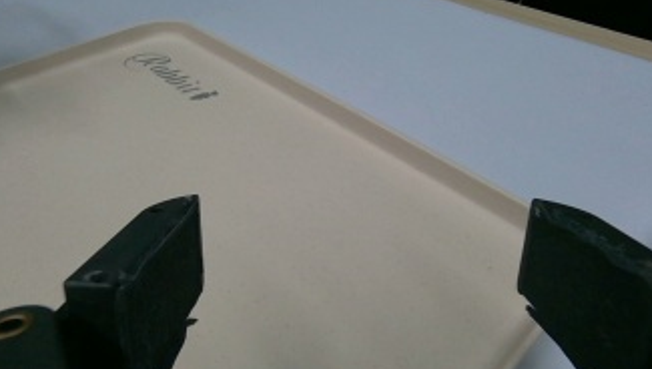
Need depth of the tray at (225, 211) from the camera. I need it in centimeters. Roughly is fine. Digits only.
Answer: 23
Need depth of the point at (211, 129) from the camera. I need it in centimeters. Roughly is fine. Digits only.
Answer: 28
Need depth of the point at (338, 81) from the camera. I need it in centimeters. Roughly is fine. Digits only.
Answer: 33
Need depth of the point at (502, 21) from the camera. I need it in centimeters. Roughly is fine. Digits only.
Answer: 40
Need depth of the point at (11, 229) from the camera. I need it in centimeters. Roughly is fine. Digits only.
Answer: 22
